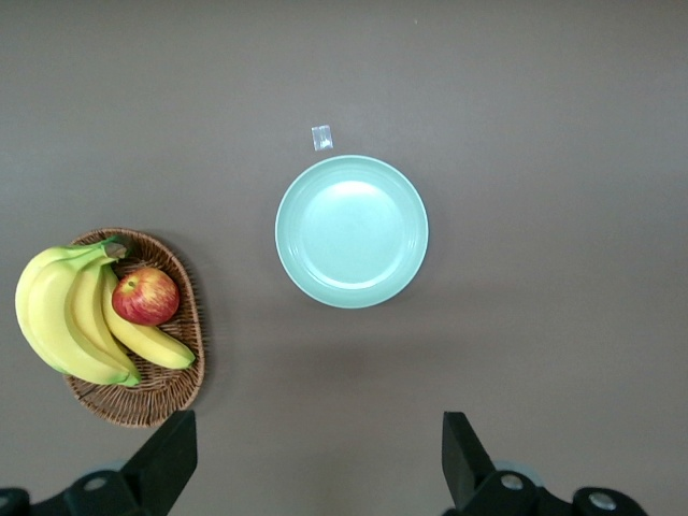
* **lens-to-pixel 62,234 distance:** 0.58 m
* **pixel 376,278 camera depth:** 0.56 m
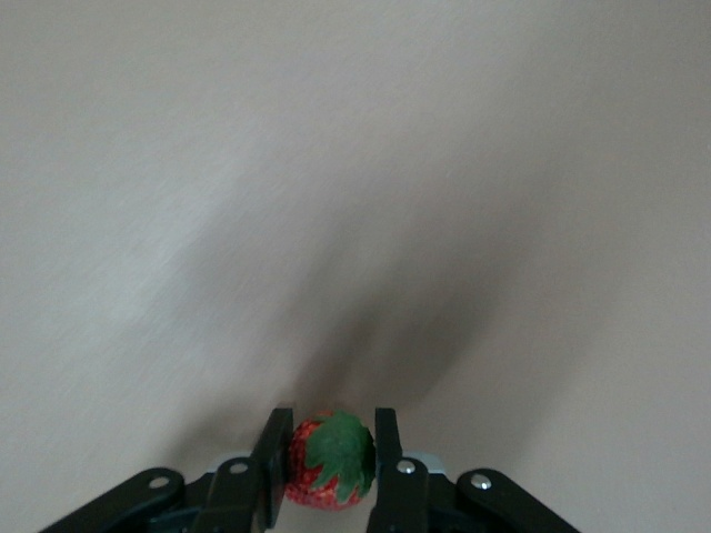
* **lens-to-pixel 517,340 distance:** 0.18 m
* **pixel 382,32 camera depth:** 0.17 m
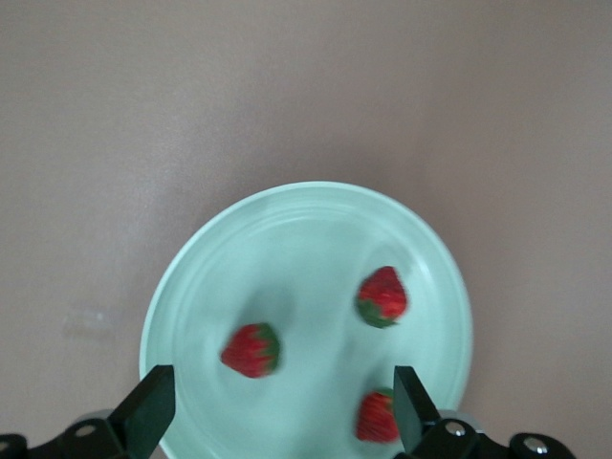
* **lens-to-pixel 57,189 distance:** 0.21 m
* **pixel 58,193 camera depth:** 0.21 m
